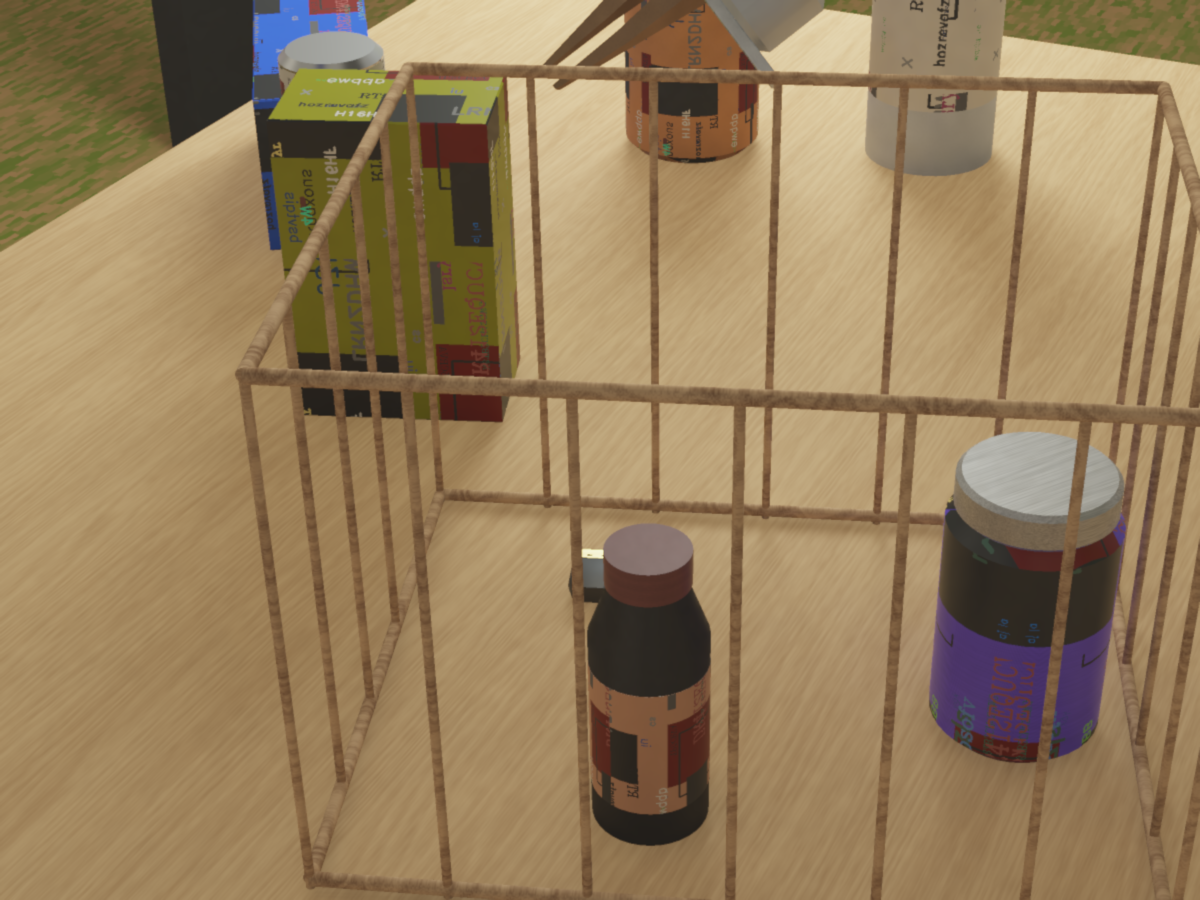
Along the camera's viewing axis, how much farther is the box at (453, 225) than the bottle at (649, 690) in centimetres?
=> By about 22.8 cm.
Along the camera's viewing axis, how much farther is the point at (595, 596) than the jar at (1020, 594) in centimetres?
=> By about 13.2 cm.
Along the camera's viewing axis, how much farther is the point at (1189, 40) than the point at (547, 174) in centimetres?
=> By about 202.7 cm.
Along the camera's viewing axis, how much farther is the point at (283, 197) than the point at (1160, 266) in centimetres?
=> By about 15.9 cm.
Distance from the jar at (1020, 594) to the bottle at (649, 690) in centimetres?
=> Around 13.5 cm.
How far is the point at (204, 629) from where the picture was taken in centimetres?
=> It's 82.0 cm away.
